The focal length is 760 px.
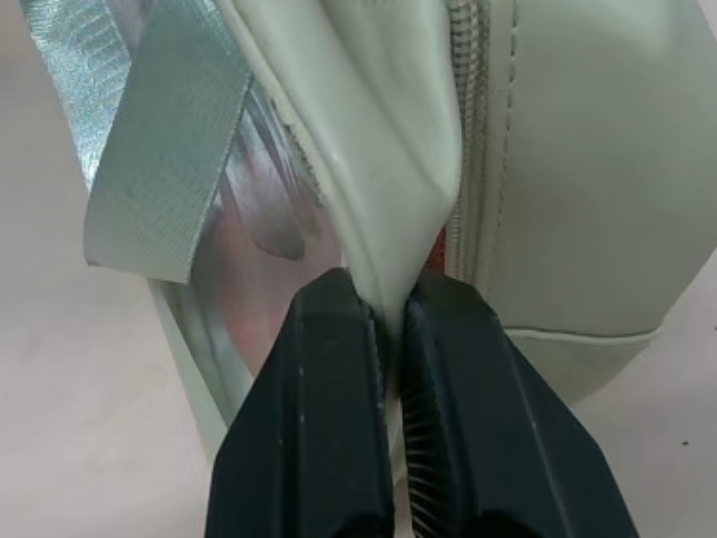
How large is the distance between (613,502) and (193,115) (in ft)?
0.245

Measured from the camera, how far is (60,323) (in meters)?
0.224

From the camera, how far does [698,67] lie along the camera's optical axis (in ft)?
0.351

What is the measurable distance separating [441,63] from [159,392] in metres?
0.158

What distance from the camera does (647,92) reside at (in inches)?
4.00

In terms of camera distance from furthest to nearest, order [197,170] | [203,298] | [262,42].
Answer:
[203,298] > [197,170] > [262,42]

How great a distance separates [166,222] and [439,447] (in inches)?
3.05

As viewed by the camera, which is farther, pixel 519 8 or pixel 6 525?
pixel 6 525

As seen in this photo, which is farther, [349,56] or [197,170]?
[197,170]

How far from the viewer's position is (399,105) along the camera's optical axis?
91mm

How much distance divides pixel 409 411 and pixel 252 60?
45 millimetres

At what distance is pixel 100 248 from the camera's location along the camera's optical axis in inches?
5.52

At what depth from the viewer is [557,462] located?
6.7 cm

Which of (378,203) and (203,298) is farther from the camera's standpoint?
(203,298)

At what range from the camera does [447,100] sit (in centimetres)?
8.9

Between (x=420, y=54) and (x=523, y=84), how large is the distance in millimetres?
15

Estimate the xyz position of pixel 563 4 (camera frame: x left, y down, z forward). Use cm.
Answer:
(-2.5, -3.3, 9.3)

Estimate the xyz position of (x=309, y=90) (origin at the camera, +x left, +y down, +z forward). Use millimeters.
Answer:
(6, -20, 85)

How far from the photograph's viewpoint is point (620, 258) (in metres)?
0.118

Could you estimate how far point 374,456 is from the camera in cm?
6.5

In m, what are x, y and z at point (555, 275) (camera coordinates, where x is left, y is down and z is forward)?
(-0.030, 0.001, 0.119)

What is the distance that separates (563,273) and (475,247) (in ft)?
0.059

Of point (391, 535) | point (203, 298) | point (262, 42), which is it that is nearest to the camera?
point (391, 535)
